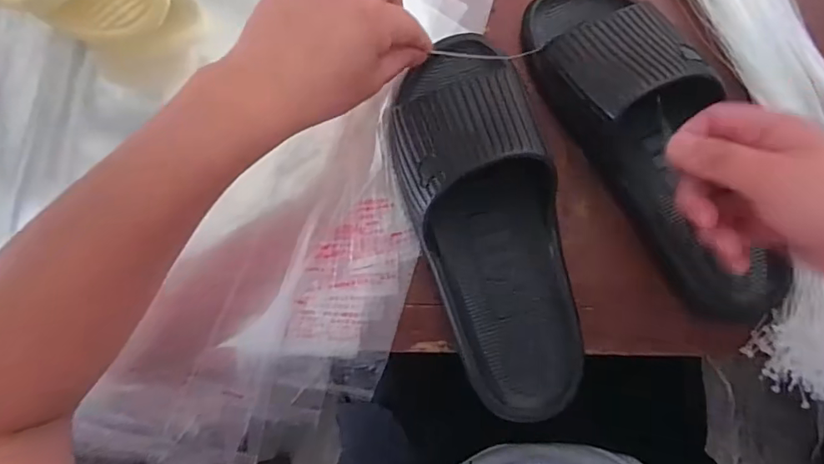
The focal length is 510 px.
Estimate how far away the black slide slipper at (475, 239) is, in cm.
36.5
